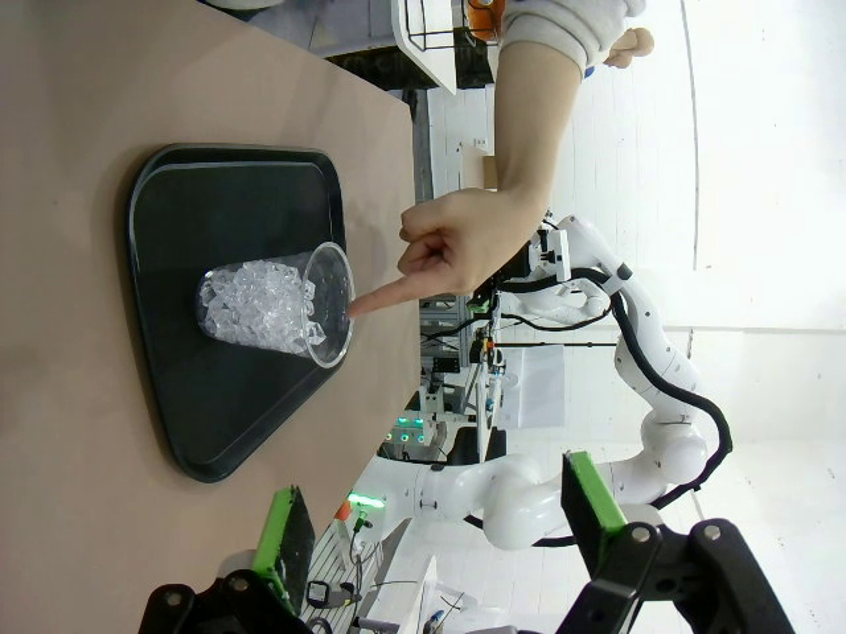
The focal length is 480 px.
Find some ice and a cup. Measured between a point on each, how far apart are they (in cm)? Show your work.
Ice: pixel (254, 303), depth ≈ 32.0 cm
Cup: pixel (283, 304), depth ≈ 31.9 cm
Offset in the image plane ≈ 2.3 cm
Depth offset = 32.0 - 31.9 = 0.1 cm
Total distance = √(offset in the image plane² + depth offset²) = √(2.3² + 0.1²) = 2.3 cm
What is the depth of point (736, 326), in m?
3.351
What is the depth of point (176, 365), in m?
0.327
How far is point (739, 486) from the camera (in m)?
2.922
